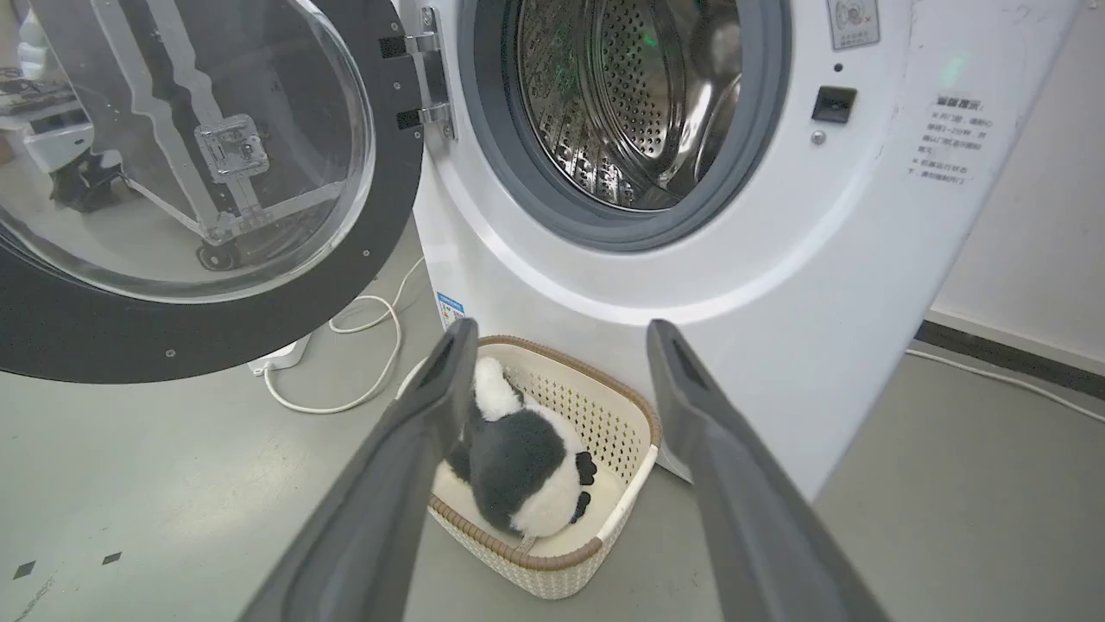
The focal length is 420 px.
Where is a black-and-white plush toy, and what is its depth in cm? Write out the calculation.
Position in the image: (523, 463)
Edges: (475, 500), (553, 411)
Apparent span = sqrt((553 - 475)**2 + (500 - 411)**2) = 118 px
True span ~ 13.4 cm
Depth = focal length * true span / apparent span = 420 * 13.4 / 118 = 47.7 cm
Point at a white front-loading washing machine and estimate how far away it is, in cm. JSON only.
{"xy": [727, 204], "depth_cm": 35.5}
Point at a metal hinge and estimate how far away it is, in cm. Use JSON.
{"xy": [419, 44], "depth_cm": 46.2}
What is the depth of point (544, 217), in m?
0.500
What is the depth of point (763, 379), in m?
0.386
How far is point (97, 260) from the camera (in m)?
0.347
